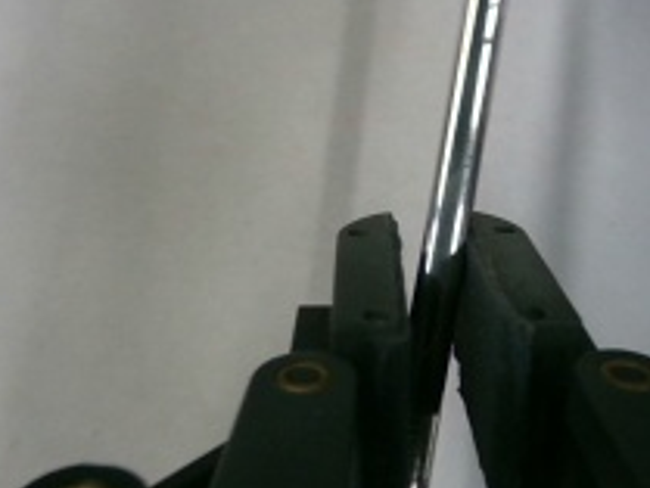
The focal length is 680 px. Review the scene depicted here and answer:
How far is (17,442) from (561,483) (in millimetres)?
129

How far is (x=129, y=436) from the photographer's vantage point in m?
0.153

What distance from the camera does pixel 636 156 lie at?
141 mm

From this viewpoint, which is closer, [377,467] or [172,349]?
[377,467]

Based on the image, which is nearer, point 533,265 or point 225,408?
point 533,265

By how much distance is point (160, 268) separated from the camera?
0.159 meters

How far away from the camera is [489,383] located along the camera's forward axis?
80 mm

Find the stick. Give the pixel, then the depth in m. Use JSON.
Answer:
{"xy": [474, 82], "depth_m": 0.093}

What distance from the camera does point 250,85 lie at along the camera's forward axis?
163mm

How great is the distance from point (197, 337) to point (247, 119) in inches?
2.05

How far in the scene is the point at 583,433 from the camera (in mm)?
65

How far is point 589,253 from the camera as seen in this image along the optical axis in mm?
139

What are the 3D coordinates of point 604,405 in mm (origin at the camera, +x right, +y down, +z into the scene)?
(27, 16, 64)

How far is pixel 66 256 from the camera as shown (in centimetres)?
16.5

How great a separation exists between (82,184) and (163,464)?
69mm

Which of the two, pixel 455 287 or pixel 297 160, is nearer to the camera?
pixel 455 287

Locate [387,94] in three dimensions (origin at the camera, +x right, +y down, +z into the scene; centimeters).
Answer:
(1.5, -3.5, 15.6)
